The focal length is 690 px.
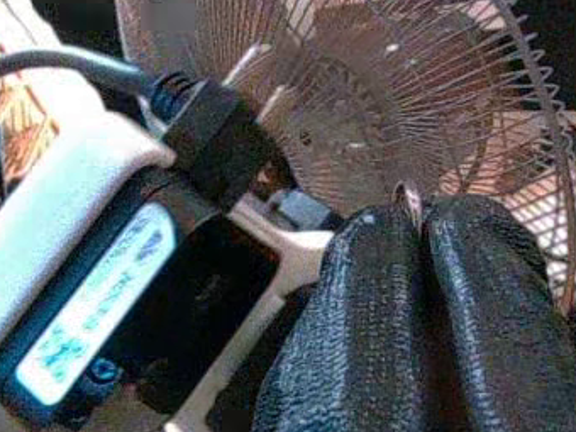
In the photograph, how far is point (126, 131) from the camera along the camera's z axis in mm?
115

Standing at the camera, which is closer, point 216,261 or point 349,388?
point 349,388

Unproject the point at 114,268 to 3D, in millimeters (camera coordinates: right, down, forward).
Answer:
(-26, 8, 108)

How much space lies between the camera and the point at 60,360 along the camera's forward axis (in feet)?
0.344

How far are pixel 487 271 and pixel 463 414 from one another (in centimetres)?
1.9

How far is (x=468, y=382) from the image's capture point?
0.063 m

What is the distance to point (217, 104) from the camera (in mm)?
129

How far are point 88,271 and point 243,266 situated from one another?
0.029 m

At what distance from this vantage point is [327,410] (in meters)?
0.060

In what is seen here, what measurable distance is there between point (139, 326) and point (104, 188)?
0.87 inches

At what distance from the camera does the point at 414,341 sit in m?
0.065

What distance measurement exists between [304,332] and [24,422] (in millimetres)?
56

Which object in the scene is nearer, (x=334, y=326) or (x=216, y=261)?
(x=334, y=326)

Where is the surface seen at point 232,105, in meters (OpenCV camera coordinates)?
(-0.010, -0.021, 0.128)

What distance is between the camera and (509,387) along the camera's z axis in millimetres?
62

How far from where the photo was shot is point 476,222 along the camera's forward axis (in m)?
0.088

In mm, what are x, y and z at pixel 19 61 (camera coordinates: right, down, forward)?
(-71, -41, 185)

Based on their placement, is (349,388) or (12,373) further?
(12,373)

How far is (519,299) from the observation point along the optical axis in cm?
7.2

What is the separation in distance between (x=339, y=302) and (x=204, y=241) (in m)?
0.046
